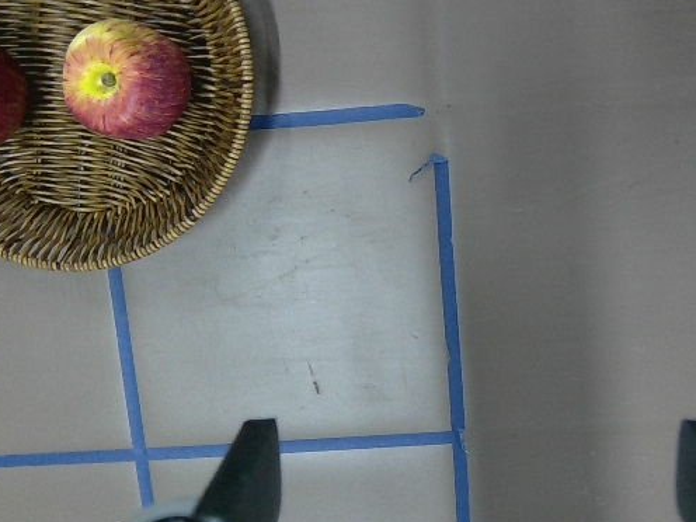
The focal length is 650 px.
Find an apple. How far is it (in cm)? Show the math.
Location: (128, 73)
Opposite edges: (126, 20), (126, 138)
Size in pixels = 138 - 20 = 118 px
Real size ~ 7.0 cm
Depth = focal length * real size / size in pixels = 650 * 7.0 / 118 = 38.6 cm
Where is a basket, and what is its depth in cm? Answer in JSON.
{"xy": [65, 197], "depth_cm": 44.8}
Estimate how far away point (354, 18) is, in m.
0.431
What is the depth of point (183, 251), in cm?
45.4
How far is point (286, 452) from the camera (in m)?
0.472
